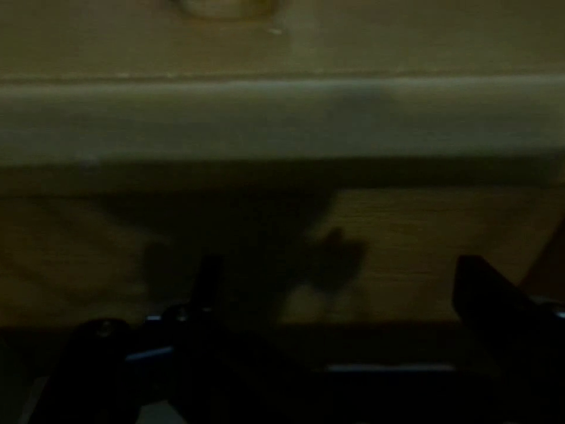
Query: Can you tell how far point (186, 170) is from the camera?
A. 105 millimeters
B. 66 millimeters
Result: A. 105 millimeters
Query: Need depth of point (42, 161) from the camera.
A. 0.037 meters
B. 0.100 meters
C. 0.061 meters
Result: B. 0.100 meters
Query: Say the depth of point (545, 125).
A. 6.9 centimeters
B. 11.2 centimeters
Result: B. 11.2 centimeters
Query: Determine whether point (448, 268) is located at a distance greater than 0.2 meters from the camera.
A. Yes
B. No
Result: A. Yes
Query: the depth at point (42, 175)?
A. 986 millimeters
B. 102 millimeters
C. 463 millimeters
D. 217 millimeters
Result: B. 102 millimeters
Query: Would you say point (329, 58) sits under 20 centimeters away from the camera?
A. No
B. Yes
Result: B. Yes
